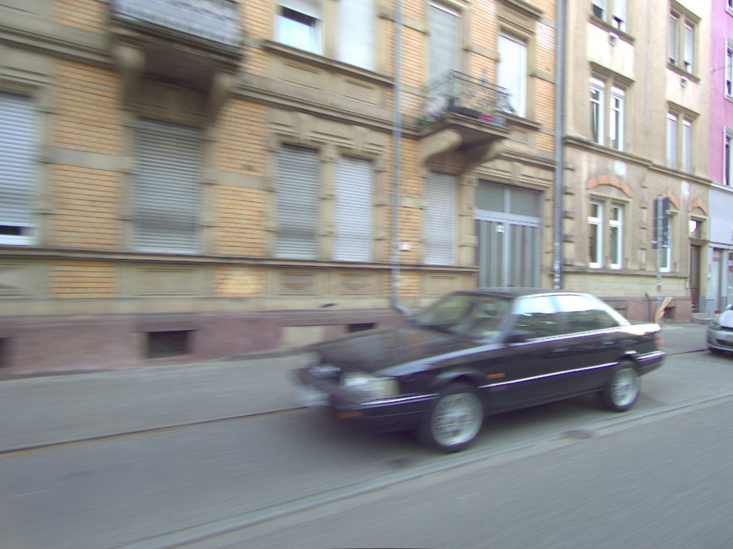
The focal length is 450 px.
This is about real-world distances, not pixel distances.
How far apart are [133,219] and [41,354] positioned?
2.20 meters

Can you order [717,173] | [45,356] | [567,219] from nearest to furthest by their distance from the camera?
1. [45,356]
2. [567,219]
3. [717,173]

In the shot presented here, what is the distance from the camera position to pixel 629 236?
44.9 ft

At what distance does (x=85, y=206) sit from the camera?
6.68 meters

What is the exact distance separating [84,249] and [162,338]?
5.47ft

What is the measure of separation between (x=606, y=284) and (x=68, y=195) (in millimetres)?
13117

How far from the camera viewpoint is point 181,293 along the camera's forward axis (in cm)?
726

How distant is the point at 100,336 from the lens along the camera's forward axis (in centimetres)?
659

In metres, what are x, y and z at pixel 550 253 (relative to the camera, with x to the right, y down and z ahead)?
(4.95, -0.54, 11.91)

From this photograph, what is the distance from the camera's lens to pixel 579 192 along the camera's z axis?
1234cm

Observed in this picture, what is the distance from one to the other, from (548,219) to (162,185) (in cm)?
925

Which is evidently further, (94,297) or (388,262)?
(388,262)

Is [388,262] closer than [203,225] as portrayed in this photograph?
No

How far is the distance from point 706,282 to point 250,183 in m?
17.4

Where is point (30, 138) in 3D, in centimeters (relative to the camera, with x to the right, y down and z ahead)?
(-467, -182, 647)

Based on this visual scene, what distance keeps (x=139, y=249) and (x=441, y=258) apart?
6.10 m

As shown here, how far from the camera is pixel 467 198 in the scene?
10.4 metres

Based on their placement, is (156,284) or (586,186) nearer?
(156,284)

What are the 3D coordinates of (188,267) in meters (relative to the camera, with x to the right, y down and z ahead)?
(-2.84, -0.10, 7.34)

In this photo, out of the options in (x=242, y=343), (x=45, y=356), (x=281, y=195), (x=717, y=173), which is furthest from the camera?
(x=717, y=173)

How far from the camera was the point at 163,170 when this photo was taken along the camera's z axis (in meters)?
7.35

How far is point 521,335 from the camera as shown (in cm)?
425

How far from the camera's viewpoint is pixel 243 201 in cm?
779
